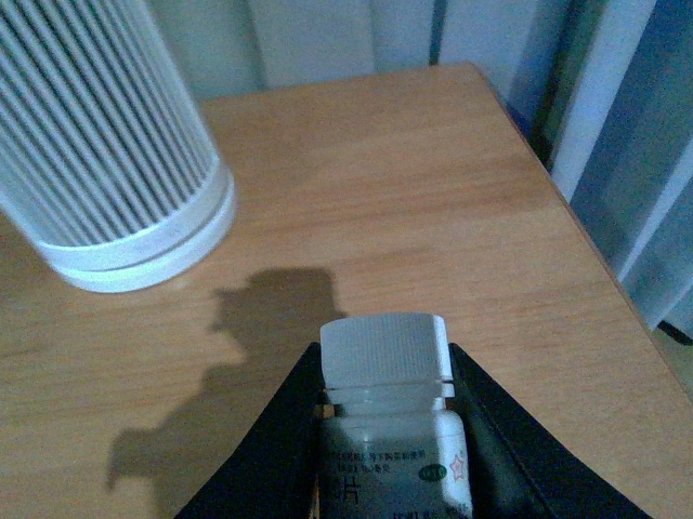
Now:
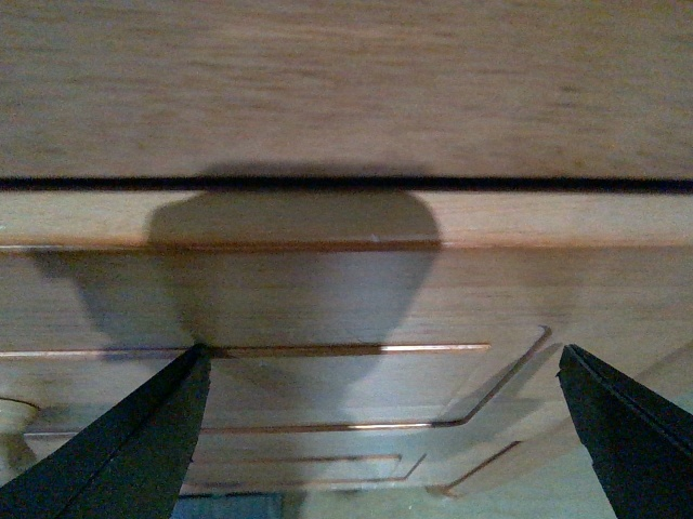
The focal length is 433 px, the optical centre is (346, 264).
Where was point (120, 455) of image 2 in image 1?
on the gripper
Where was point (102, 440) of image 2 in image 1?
on the gripper
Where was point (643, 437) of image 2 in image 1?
on the gripper
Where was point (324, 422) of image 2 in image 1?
out of view
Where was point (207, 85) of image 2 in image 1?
out of view
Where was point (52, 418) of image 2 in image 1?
out of view
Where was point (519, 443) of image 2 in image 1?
out of view
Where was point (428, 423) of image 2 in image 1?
out of view
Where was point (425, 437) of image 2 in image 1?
out of view
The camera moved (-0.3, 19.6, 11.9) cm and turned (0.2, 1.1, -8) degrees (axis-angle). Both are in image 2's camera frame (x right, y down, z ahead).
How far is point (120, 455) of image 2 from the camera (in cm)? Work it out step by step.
Match in image 1: it moves with the camera, so can't triangulate
Depth ≈ 6.8 cm
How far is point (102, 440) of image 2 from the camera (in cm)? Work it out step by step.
Match in image 1: it moves with the camera, so can't triangulate
Depth ≈ 6.9 cm
